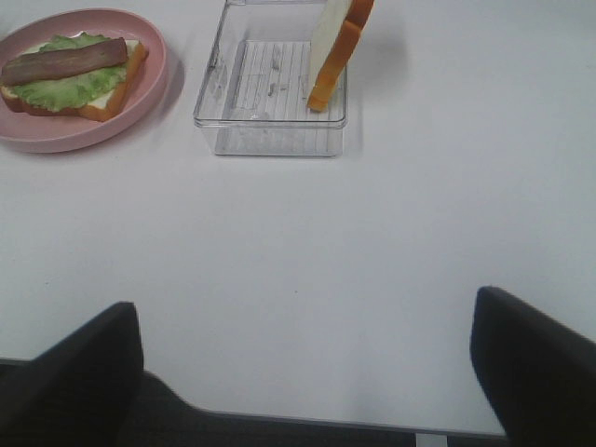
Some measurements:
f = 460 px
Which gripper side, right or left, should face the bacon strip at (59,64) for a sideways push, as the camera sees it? Left.
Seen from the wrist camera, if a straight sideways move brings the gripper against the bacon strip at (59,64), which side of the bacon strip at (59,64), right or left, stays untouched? Left.
